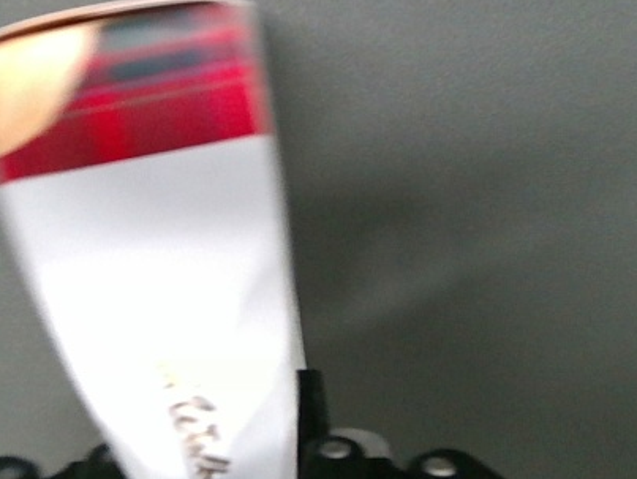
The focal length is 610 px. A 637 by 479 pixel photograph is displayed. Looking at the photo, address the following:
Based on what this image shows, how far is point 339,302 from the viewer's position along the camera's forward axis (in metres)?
0.186

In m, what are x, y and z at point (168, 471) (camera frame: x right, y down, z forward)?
(-0.026, 0.040, 0.107)

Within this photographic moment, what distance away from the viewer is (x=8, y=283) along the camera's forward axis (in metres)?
0.179

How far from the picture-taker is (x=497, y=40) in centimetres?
16.1

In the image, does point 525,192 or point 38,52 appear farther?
point 525,192

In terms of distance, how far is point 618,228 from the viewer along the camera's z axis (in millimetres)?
181

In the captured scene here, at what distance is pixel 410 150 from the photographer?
171mm

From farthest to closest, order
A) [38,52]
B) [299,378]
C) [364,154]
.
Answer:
[364,154], [299,378], [38,52]

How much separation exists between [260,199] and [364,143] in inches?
2.77

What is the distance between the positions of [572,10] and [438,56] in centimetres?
3.6

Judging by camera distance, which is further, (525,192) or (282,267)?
(525,192)

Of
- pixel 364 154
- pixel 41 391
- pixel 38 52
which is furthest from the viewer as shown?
pixel 41 391

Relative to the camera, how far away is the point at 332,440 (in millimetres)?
121

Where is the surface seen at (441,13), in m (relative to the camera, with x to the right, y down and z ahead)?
(0.032, -0.059, 0.158)

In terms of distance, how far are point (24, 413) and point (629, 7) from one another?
0.213m

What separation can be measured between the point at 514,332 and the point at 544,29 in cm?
8.8

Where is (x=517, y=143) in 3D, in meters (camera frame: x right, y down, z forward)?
(0.055, -0.027, 0.171)

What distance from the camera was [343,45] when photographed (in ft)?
0.526

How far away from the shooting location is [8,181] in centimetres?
9.7

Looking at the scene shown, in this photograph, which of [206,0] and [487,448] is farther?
[487,448]

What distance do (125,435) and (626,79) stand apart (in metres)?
0.151

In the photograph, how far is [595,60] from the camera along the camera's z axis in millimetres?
164

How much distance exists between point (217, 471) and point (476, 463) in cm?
4.6
